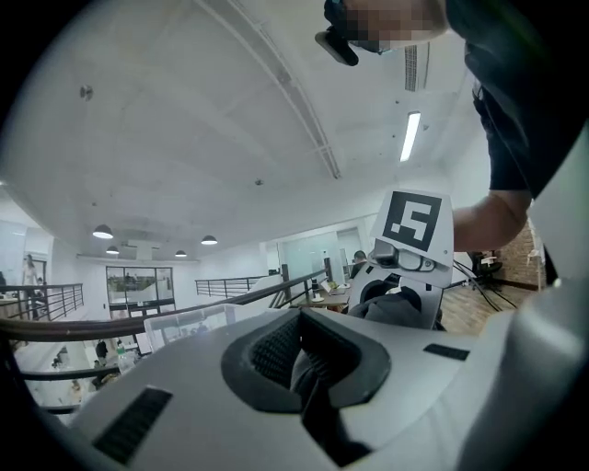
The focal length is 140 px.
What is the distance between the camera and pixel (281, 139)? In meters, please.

About 2.37 meters

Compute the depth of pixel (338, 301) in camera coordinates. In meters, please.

About 1.44 meters

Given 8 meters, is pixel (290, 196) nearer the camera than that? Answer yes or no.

Yes

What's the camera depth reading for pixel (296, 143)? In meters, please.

About 2.53 meters

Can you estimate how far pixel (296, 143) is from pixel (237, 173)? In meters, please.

About 1.57 meters

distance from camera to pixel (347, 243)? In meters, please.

About 5.68 meters

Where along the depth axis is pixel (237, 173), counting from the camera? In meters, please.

About 3.08 meters

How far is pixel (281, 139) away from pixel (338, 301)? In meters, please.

About 2.87 meters

